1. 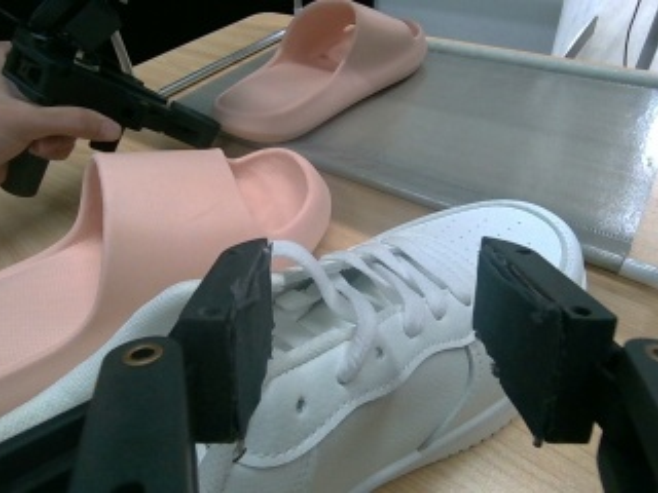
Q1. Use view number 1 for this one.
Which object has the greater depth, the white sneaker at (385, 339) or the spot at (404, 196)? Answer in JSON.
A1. {"answer": "spot at (404, 196)"}

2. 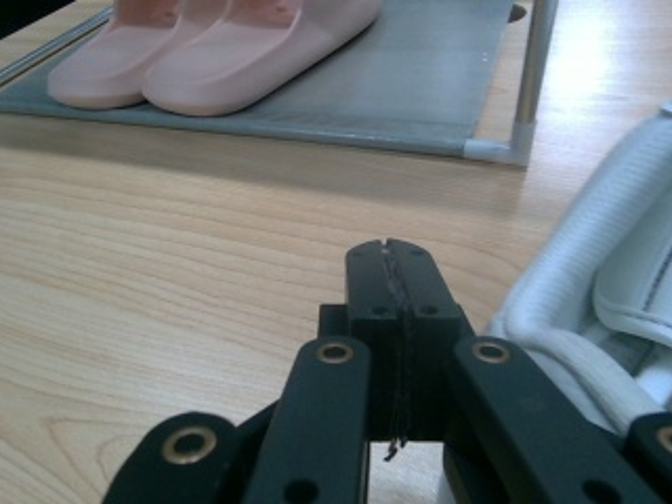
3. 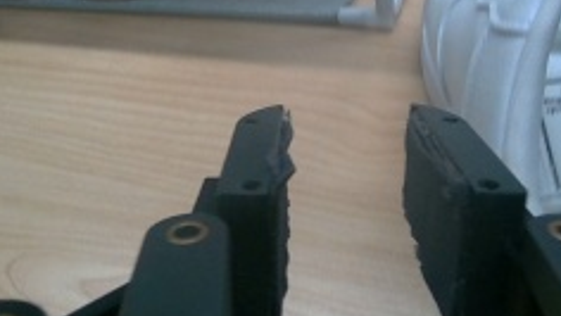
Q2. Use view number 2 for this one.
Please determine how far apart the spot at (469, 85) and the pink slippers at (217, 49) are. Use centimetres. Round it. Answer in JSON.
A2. {"answer_cm": 18}

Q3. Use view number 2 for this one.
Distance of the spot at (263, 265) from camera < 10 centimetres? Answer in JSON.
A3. {"answer": false}

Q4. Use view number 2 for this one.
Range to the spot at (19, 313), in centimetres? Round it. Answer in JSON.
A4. {"answer_cm": 23}

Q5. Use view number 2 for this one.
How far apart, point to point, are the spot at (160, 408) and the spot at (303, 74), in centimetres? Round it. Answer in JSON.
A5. {"answer_cm": 27}

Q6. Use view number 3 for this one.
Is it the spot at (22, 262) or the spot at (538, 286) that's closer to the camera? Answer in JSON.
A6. {"answer": "spot at (538, 286)"}

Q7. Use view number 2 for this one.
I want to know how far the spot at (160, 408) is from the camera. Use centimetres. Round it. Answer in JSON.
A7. {"answer_cm": 18}

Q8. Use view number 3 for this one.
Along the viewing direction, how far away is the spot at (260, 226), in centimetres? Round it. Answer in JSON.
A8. {"answer_cm": 8}

